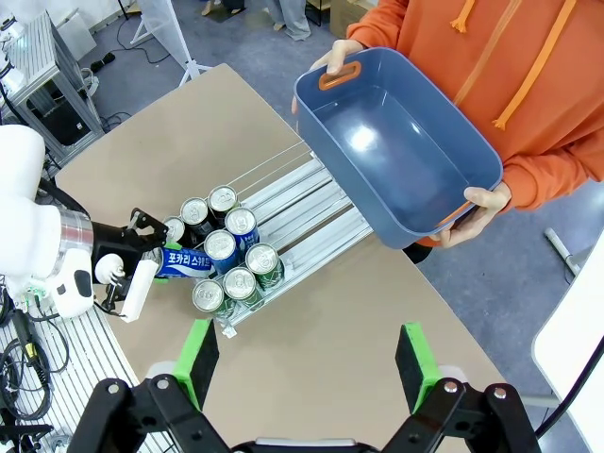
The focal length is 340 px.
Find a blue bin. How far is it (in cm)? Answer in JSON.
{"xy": [401, 150], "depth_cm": 53.5}
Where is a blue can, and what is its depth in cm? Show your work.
Location: (240, 221)
Opposite edges: (233, 235), (256, 223)
Size in the image = √((256 - 233)² + (235 - 223)²) = 26 px
Actual size ≈ 4.2 cm
Distance from the camera = focal length · actual size / size in the image = 340 · 4.2 / 26 = 54.9 cm
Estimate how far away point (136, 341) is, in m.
0.622
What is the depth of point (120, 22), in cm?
236.8
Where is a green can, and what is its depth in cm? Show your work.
Location: (210, 299)
Opposite edges: (208, 312), (219, 285)
Size in the image = √((219 - 208)² + (312 - 285)²) = 29 px
Actual size ≈ 4.6 cm
Distance from the camera = focal length · actual size / size in the image = 340 · 4.6 / 29 = 53.9 cm
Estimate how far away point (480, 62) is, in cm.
39.9
